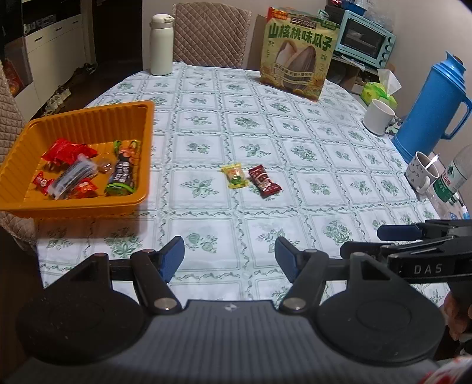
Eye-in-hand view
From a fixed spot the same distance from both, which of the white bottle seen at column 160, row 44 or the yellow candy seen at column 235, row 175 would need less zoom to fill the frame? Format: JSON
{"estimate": "the white bottle"}
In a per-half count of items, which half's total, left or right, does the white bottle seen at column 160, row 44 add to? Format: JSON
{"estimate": "left"}
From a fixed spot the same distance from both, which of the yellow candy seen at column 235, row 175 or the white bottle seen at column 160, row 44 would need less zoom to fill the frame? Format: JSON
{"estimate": "the white bottle"}
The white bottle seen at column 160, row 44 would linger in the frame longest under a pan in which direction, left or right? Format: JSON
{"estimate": "left"}
